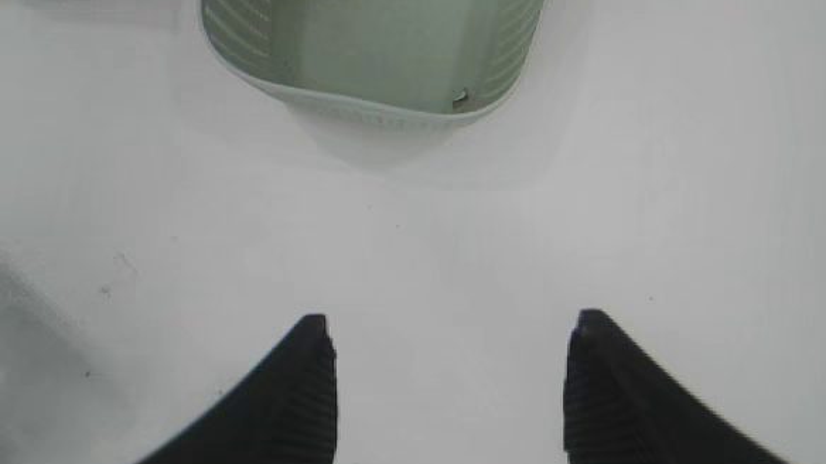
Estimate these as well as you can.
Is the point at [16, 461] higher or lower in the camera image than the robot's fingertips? The point at [16, 461] is lower in the camera image.
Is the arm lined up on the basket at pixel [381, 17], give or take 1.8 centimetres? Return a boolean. false
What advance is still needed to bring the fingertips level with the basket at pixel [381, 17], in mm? 310 millimetres more.
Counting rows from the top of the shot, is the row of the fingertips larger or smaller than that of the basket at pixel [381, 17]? The row number is larger for the fingertips.
